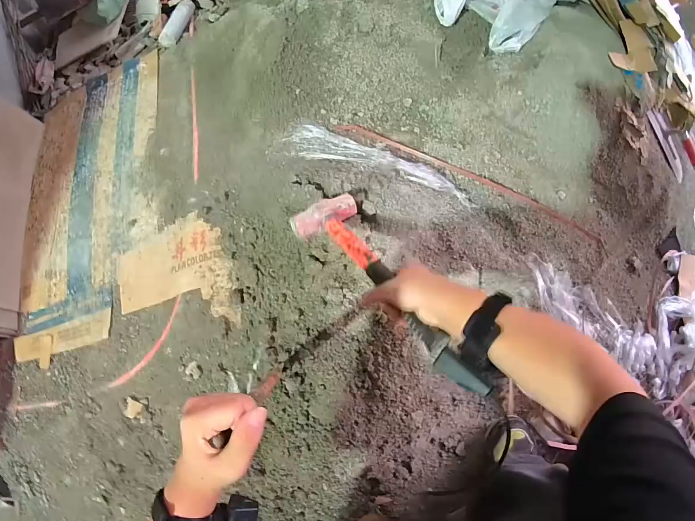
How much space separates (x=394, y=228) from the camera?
0.627 metres

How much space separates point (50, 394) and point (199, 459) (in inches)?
32.05

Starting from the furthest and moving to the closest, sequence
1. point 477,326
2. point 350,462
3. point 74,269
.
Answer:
point 74,269 → point 350,462 → point 477,326

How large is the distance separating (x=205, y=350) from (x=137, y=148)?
611mm

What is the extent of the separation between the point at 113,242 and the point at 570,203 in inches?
42.67

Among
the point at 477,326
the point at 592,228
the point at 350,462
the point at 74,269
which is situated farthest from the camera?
the point at 74,269

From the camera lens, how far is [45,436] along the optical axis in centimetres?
63.0

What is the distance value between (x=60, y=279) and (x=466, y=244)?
1.001 metres

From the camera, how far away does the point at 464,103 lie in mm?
726

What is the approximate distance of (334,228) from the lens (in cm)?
55.7

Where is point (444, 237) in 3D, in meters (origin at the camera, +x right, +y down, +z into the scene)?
(0.174, -0.042, 0.636)

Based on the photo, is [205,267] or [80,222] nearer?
[205,267]

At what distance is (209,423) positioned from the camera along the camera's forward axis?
0.749 ft

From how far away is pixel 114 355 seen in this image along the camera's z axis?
670 millimetres

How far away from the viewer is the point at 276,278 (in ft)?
2.151

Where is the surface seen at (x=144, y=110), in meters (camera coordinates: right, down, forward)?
(-0.589, -0.455, 0.884)

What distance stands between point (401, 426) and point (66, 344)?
0.801 m

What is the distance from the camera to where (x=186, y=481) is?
22.7 cm

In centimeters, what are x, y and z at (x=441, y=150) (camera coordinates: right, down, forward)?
(19.9, -23.6, 72.8)

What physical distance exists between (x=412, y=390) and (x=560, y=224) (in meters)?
0.478

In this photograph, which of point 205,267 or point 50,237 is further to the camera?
point 50,237

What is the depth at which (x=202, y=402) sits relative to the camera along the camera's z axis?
23.8cm

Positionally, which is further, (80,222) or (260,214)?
(80,222)
